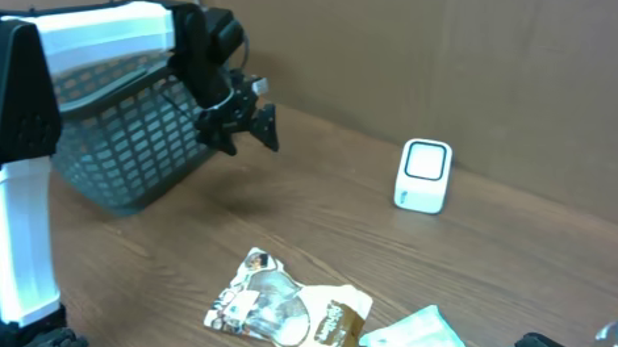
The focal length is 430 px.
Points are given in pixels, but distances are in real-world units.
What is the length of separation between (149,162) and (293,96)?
460 millimetres

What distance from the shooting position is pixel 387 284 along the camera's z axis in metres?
0.691

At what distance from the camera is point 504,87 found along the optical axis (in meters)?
0.768

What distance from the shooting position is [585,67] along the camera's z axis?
0.668m

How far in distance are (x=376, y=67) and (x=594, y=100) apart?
0.410 meters

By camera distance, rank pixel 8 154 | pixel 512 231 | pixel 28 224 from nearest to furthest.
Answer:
pixel 8 154 → pixel 28 224 → pixel 512 231

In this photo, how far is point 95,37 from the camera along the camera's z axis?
0.467 metres

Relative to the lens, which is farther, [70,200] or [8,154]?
[70,200]

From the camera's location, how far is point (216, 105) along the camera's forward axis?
661mm

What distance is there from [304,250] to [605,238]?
1.743ft

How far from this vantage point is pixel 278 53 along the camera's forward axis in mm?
1098

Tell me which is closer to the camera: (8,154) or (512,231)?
(8,154)

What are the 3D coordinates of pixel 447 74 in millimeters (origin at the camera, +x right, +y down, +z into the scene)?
(265, -189, 824)

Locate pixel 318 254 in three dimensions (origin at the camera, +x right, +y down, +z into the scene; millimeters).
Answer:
(18, 144, 750)

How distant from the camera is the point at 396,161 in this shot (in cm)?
94.6

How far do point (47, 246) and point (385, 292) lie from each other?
0.481 meters

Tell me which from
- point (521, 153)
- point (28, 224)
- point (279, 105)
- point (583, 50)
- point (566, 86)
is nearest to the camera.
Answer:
point (28, 224)

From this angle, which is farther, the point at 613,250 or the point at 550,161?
the point at 550,161

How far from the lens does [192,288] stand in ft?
2.320

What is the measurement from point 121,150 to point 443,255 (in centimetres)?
59.4

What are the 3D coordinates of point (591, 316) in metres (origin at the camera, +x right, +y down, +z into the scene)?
(0.423, 0.214, 0.622)

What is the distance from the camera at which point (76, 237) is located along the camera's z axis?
819 mm

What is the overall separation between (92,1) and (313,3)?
523mm
